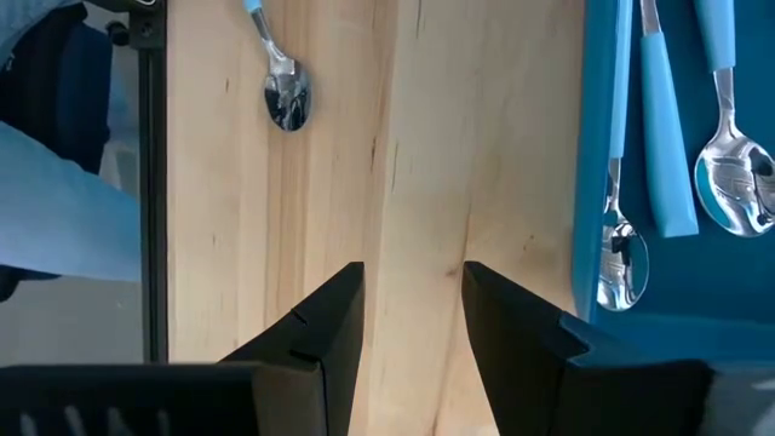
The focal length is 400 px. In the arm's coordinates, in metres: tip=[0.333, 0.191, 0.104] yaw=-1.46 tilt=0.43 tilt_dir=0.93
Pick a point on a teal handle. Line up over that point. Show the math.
Teal handle: pixel (669, 177)
Going straight down, the gripper lands at: (469, 243)
Error right in the picture ≈ 0.085 m
Error up in the picture ≈ 0.032 m
Picture right, in the arm's axes = (cos(yaw), sin(yaw)) = (cos(-1.46), sin(-1.46)) = (0.111, -0.994)
Picture up, in the arm's axes = (-sin(yaw), cos(yaw)) = (0.994, 0.111)
Move = error right × picture right + error up × picture up = 0.085 × (0.111, -0.994) + 0.032 × (0.994, 0.111) = (0.041, -0.081) m
Target = tip + move = (0.333, 0.191) + (0.041, -0.081) = (0.374, 0.110) m
Distance to move = √(0.041² + (-0.081)²) = 0.091 m
Lined up before the move (within 0.02 m)? 0.091 ≥ 0.02, so no
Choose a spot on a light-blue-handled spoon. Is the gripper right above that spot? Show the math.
Light-blue-handled spoon: pixel (286, 84)
Going straight down, the gripper lands at: (469, 243)
Error right in the picture ≈ -0.094 m
Error up in the picture ≈ 0.083 m
Picture right, in the arm's axes = (cos(yaw), sin(yaw)) = (cos(-1.46), sin(-1.46)) = (0.111, -0.994)
Picture up, in the arm's axes = (-sin(yaw), cos(yaw)) = (0.994, 0.111)
Move = error right × picture right + error up × picture up = -0.094 × (0.111, -0.994) + 0.083 × (0.994, 0.111) = (0.072, 0.103) m
Target = tip + move = (0.333, 0.191) + (0.072, 0.103) = (0.405, 0.294) m
Distance to move = √(0.072² + 0.103²) = 0.126 m
Lined up (within 0.02 m)? 0.126 ≥ 0.02, so no
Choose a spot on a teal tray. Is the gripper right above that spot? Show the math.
Teal tray: pixel (700, 316)
Going straight down, the gripper lands at: (469, 243)
Error right in the picture ≈ 0.104 m
Error up in the picture ≈ -0.031 m
Picture right, in the arm's axes = (cos(yaw), sin(yaw)) = (cos(-1.46), sin(-1.46)) = (0.111, -0.994)
Picture up, in the arm's axes = (-sin(yaw), cos(yaw)) = (0.994, 0.111)
Move = error right × picture right + error up × picture up = 0.104 × (0.111, -0.994) + (-0.031) × (0.994, 0.111) = (-0.019, -0.107) m
Target = tip + move = (0.333, 0.191) + (-0.019, -0.107) = (0.314, 0.084) m
Distance to move = √((-0.019)² + (-0.107)²) = 0.109 m
Lined up (within 0.02 m)? 0.109 ≥ 0.02, so no
